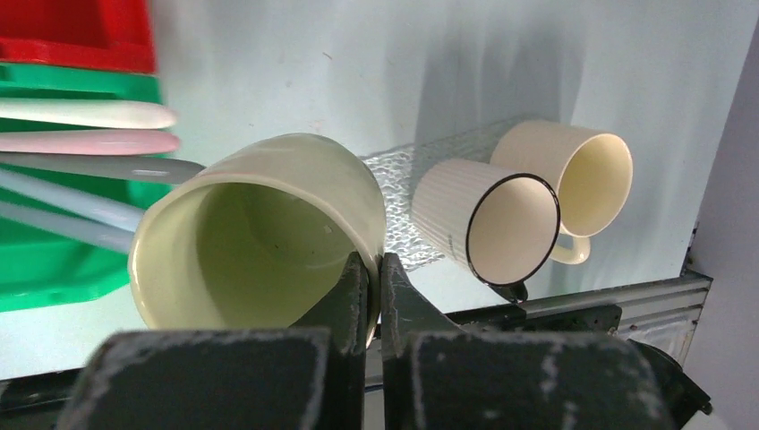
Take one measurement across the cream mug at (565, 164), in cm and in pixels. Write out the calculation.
Physical size ≈ 11.3 cm
Edge pixels: (538, 121), (605, 227)
Size in pixels = sqrt((605 - 538)^2 + (227 - 121)^2) = 125 px
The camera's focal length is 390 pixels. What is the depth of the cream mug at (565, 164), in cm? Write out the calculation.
Distance from the camera = focal length * physical size / size in pixels = 390 * 11.3 / 125 = 35.3 cm
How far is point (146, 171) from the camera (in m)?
0.221
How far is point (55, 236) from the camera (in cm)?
25.0
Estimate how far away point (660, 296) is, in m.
0.562
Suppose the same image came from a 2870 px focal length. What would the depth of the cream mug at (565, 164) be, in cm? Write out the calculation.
Distance from the camera = focal length * physical size / size in pixels = 2870 * 11.3 / 125 = 259.4 cm
